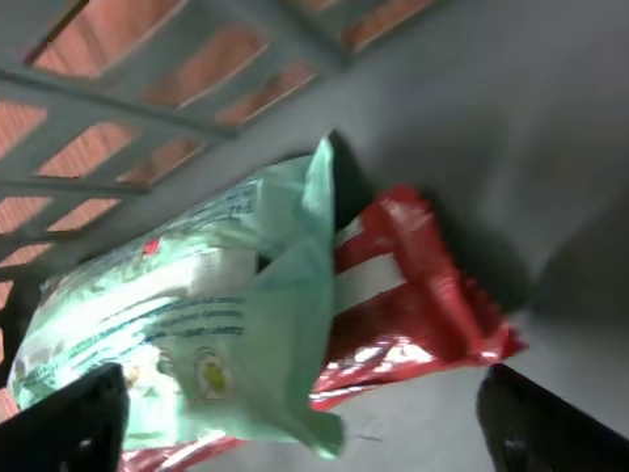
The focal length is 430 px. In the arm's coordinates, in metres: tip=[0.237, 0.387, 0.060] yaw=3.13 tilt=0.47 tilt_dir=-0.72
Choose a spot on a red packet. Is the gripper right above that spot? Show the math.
Red packet: at (417, 302)
Spot straight below the gripper: (297, 387)
Gap right in the image ~ 0.024 m
Gap up in the image ~ 0.018 m
Image right, in the arm's axes = (cos(yaw), sin(yaw)) = (cos(3.13), sin(3.13)) = (-1.000, 0.012)
Image up, in the arm's axes = (-sin(yaw), cos(yaw)) = (-0.012, -1.000)
Move = gap right * image right + gap up * image up = 0.024 * (-1.000, 0.012) + 0.018 * (-0.012, -1.000) = (-0.024, -0.018) m
New position = tip + move = (0.237, 0.387) + (-0.024, -0.018) = (0.213, 0.369) m
Length of the move = sqrt((-0.024)**2 + (-0.018)**2) = 0.030 m
Lined up (within 0.02 m)? 0.030 >= 0.02, so no
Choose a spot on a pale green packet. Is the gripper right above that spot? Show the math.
Pale green packet: at (182, 354)
Spot straight below the gripper: (297, 387)
Gap right in the image ~ -0.021 m
Gap up in the image ~ 0.010 m
Image right, in the arm's axes = (cos(yaw), sin(yaw)) = (cos(3.13), sin(3.13)) = (-1.000, 0.012)
Image up, in the arm's axes = (-sin(yaw), cos(yaw)) = (-0.012, -1.000)
Move = gap right * image right + gap up * image up = -0.021 * (-1.000, 0.012) + 0.010 * (-0.012, -1.000) = (0.021, -0.010) m
New position = tip + move = (0.237, 0.387) + (0.021, -0.010) = (0.258, 0.377) m
Length of the move = sqrt(0.021**2 + (-0.010)**2) = 0.023 m
Lined up (within 0.02 m)? 0.023 >= 0.02, so no
